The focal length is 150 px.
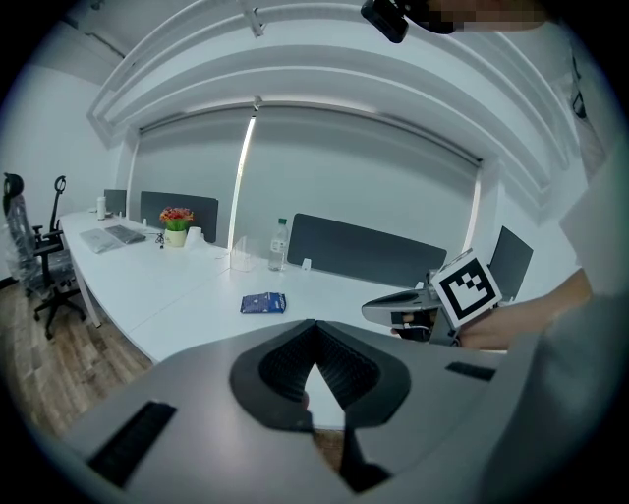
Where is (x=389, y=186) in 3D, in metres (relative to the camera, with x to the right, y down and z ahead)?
(0.473, -0.392, 0.833)

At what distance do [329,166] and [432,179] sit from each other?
0.706m

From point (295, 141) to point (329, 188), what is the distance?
38.9cm

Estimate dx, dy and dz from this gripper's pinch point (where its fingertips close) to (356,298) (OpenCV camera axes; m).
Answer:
(0.144, 0.127, 0.401)

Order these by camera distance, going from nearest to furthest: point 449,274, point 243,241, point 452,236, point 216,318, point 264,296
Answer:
1. point 449,274
2. point 216,318
3. point 264,296
4. point 243,241
5. point 452,236

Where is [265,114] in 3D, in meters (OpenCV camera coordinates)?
(-0.337, -0.940, 0.800)

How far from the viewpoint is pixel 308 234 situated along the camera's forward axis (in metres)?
0.645

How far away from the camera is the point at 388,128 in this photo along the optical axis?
0.754 m

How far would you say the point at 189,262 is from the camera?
476mm

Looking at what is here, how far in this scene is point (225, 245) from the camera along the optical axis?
1011 mm

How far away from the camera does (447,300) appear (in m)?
0.128

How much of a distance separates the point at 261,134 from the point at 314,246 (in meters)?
0.866

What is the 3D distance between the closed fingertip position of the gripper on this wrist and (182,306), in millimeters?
371

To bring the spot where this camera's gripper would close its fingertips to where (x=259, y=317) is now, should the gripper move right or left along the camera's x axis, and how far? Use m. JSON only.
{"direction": "left", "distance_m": 0.138}

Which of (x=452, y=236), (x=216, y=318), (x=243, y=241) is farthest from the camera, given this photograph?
(x=452, y=236)

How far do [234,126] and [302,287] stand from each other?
1.214 m

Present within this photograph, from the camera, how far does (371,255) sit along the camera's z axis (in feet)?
2.119

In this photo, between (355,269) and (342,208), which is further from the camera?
(342,208)

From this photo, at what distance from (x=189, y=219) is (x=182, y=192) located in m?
0.691

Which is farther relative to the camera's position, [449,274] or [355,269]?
[355,269]

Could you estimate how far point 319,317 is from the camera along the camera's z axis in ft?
1.238

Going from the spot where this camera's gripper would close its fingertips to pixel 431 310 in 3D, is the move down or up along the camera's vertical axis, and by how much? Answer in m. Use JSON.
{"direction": "down", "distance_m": 0.023}

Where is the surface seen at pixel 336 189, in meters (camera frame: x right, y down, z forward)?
(0.138, -0.366, 0.871)

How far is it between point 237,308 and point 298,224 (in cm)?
41.6

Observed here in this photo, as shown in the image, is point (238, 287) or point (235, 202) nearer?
point (238, 287)

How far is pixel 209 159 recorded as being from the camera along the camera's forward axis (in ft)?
2.925

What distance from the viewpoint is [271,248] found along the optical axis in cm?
57.6
